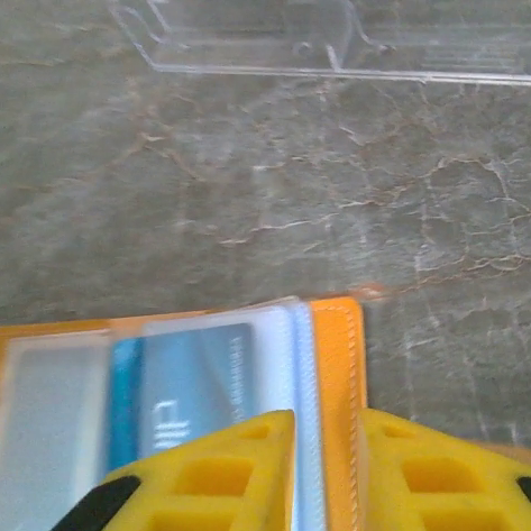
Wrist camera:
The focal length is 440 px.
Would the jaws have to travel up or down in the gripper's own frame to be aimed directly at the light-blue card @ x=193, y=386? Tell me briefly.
It's down in the gripper's frame.
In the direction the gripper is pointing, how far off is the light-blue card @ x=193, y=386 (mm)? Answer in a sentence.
Along where the gripper points, the separation between its tips and the light-blue card @ x=193, y=386 is 39 mm.
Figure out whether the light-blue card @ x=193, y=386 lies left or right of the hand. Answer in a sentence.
Horizontally, the light-blue card @ x=193, y=386 is offset from the gripper to the left.
